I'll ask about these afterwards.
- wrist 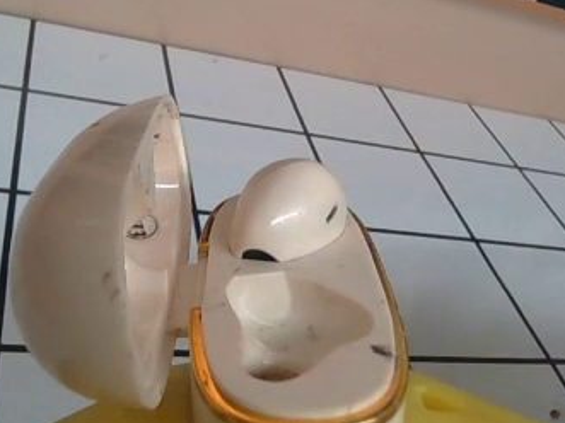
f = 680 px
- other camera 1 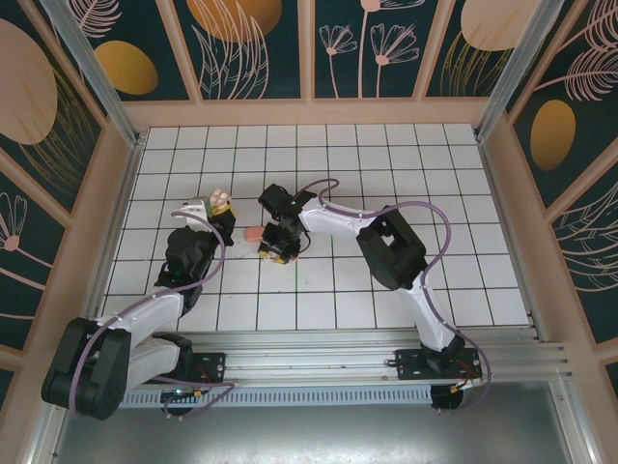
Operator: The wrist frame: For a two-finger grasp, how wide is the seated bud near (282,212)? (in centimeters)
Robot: about 1.5cm
